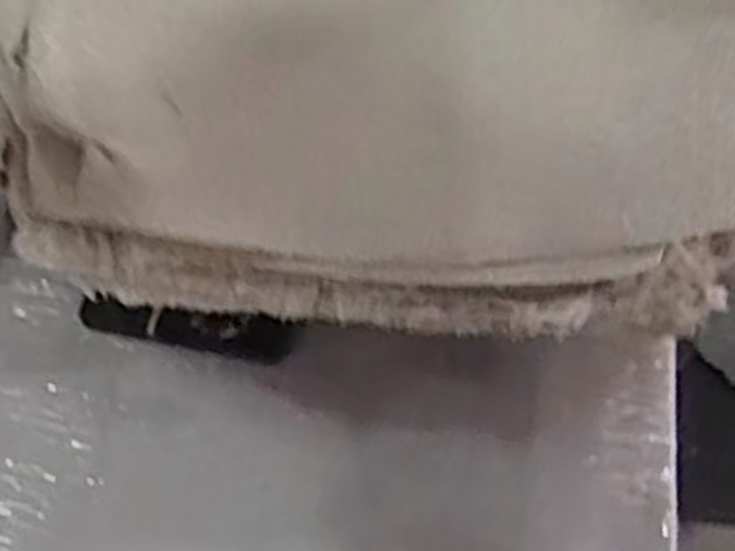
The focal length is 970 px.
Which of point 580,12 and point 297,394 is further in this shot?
point 297,394

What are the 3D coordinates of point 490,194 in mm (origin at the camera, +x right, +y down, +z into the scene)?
(69, -45, 566)

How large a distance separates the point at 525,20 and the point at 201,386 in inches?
13.41

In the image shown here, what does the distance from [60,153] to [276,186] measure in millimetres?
125

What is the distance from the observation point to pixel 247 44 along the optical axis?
0.584 m

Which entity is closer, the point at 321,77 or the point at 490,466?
the point at 321,77

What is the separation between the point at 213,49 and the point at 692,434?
1.041m

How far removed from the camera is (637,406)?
704 millimetres

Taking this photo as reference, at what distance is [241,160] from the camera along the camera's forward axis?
1.877 feet

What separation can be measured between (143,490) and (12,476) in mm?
101

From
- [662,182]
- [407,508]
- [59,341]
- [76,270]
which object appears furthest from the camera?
[59,341]

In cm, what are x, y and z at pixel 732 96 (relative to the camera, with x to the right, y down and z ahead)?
(18.7, -9.1, 51.9)

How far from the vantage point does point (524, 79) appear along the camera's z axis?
1.905 ft

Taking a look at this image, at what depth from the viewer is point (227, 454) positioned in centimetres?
69.1

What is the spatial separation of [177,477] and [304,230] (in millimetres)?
230

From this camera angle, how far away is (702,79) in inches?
20.83

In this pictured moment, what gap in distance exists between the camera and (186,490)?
0.682m

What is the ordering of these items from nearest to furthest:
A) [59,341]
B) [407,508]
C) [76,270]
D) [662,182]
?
[662,182]
[76,270]
[407,508]
[59,341]

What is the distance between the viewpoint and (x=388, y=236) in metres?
0.572

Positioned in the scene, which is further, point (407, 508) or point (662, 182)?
point (407, 508)

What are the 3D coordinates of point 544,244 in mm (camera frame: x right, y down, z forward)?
(98, -16, 551)

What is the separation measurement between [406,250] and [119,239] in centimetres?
16.9

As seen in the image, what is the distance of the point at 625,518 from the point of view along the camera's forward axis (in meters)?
0.665
